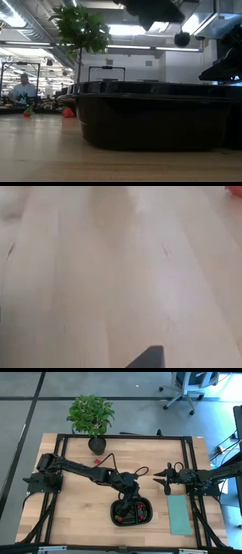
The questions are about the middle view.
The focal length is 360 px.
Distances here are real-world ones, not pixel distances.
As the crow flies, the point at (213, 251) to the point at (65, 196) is 25.5 centimeters.
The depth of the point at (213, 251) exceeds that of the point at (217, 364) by 11.7 centimeters.
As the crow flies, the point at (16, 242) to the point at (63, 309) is 15.1 centimeters.
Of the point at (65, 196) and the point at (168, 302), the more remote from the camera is the point at (65, 196).
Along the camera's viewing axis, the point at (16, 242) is 43.9 centimeters out.
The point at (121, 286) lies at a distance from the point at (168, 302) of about 5.1 centimeters.
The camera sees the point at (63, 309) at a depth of 32.2 centimeters.
